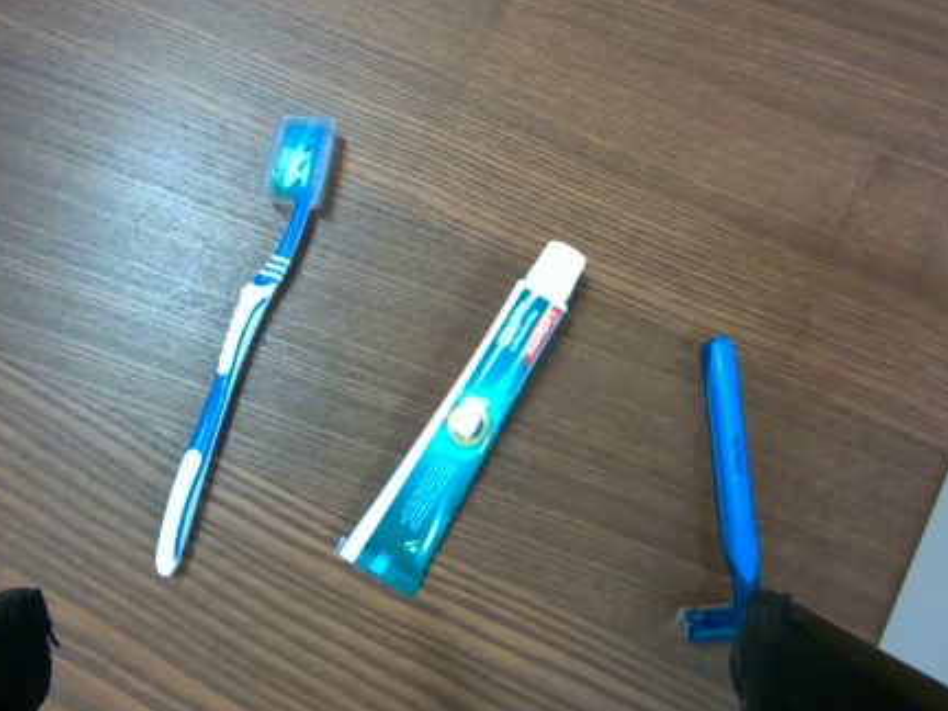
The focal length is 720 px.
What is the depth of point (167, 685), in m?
0.272
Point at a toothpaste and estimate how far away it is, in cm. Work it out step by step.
Position in the image: (391, 543)
Endpoints: (373, 576), (566, 246)
Size in pixels = √((566 − 373)² + (576 − 246)²) = 382 px
Physical size ≈ 14.3 cm
Depth = focal length × physical size ÷ size in pixels = 720 × 14.3 ÷ 382 = 27.0 cm
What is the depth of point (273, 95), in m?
0.291
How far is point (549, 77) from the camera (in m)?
0.291
